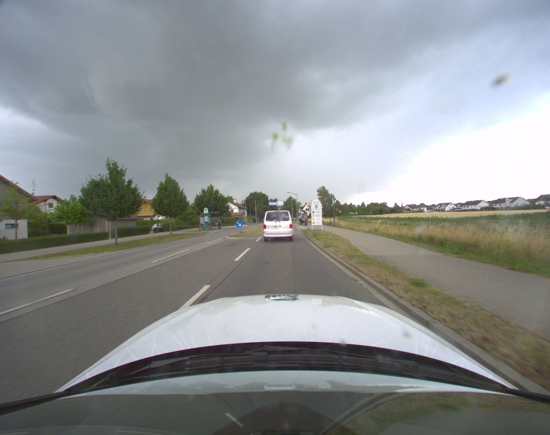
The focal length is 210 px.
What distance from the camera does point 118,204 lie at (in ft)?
48.9

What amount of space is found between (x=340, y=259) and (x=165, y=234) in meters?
24.8

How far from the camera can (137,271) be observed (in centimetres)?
618

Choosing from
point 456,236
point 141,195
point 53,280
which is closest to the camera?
point 53,280

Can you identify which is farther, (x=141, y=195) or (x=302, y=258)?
(x=141, y=195)

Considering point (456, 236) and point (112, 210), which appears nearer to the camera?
point (456, 236)

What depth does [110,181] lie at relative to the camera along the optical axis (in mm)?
15383

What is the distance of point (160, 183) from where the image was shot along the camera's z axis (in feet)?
73.1

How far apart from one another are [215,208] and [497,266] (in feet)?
103

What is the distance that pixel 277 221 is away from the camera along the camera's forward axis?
12.3 m

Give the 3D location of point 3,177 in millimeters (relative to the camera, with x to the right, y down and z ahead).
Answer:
(-36948, -5077, 27630)

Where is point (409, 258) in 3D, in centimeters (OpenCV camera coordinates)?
(427, 137, 673)

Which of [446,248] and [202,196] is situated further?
[202,196]

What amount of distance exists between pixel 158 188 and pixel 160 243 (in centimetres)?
914

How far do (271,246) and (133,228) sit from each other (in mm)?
22225

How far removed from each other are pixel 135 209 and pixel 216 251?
10630mm

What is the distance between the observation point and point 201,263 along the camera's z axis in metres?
7.14

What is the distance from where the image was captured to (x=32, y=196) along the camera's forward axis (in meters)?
26.9

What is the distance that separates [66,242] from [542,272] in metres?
27.4

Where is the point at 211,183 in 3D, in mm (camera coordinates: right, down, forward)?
(-11245, -5401, 34215)

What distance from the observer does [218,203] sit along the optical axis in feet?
108

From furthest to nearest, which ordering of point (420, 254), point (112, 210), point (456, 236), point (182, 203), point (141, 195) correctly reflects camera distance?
1. point (182, 203)
2. point (141, 195)
3. point (112, 210)
4. point (456, 236)
5. point (420, 254)

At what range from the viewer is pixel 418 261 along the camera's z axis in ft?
20.9
